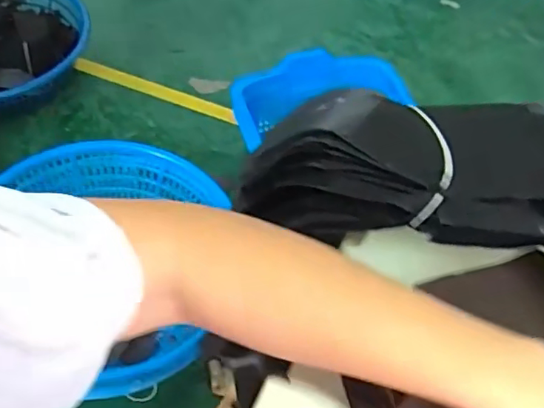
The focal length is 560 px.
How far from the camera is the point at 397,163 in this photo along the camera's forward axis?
38.4 cm

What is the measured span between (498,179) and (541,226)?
43 mm

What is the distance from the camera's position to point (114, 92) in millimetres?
1600

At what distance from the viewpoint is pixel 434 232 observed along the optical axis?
39.9cm

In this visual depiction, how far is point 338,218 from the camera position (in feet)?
1.353

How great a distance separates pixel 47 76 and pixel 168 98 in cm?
32.9

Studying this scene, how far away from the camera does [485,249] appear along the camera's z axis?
0.417m

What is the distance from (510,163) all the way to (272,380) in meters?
0.212

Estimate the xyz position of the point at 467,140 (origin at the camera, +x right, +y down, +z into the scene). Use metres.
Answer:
(0.135, -0.043, 0.397)

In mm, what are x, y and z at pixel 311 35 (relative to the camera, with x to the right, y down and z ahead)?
(129, -550, 1890)

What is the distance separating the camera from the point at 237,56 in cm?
176.8

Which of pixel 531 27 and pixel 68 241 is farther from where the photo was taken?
pixel 531 27

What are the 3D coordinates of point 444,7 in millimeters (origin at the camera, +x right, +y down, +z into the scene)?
(582, -661, 1973)

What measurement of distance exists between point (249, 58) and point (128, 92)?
396 millimetres

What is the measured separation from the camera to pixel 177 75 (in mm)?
1764

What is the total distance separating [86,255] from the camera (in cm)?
25.3

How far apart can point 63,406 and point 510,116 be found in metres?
0.339

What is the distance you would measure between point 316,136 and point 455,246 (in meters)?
0.130

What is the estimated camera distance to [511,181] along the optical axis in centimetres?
36.9

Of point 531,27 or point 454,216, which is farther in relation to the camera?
point 531,27

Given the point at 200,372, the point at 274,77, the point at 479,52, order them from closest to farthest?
the point at 200,372, the point at 274,77, the point at 479,52

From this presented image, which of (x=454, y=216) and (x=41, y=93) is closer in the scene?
(x=454, y=216)

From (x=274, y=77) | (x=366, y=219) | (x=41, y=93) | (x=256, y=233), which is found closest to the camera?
(x=256, y=233)
